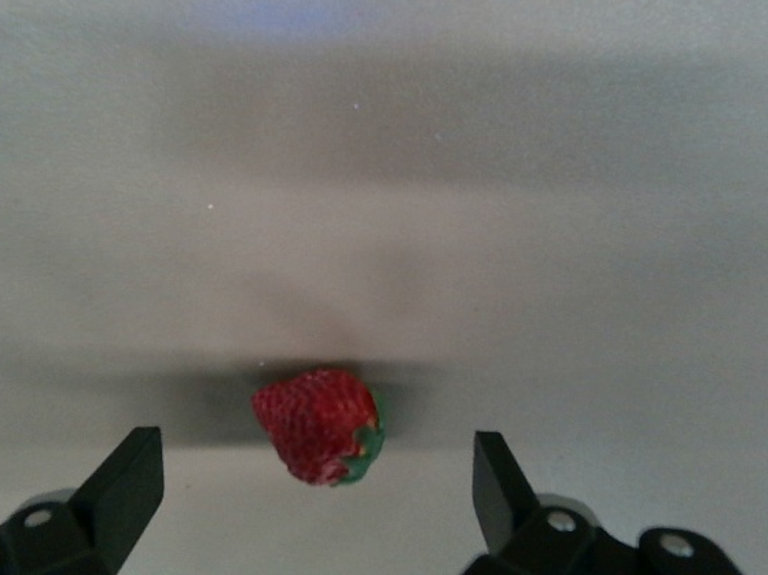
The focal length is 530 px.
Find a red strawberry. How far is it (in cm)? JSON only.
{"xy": [319, 417], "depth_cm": 14.5}
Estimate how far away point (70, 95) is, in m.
0.128
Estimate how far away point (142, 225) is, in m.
0.141
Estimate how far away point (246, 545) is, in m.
0.187
